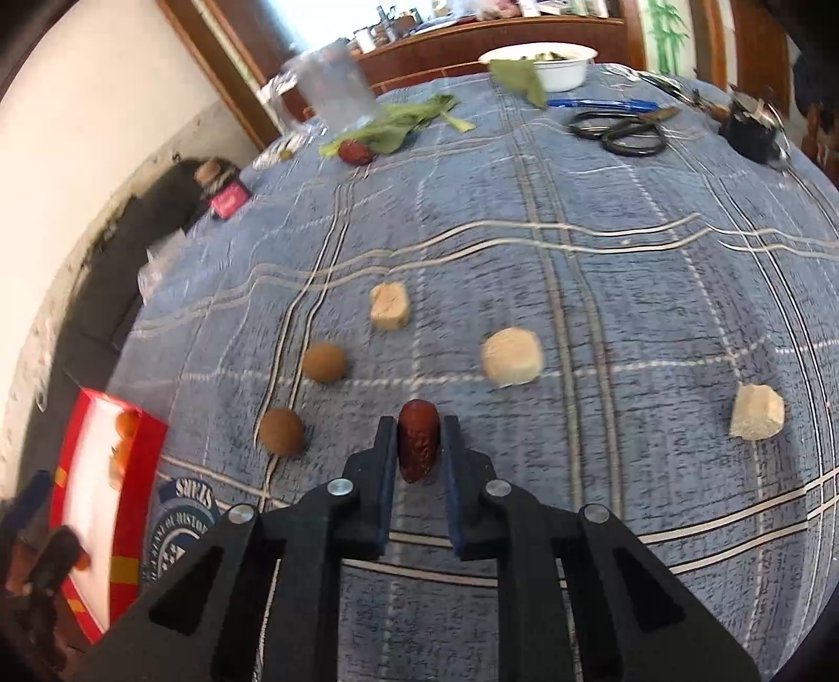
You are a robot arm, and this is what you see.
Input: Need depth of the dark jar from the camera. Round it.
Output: 0.35 metres
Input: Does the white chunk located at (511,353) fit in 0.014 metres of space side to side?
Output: no
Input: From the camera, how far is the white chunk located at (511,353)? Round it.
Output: 0.12 metres
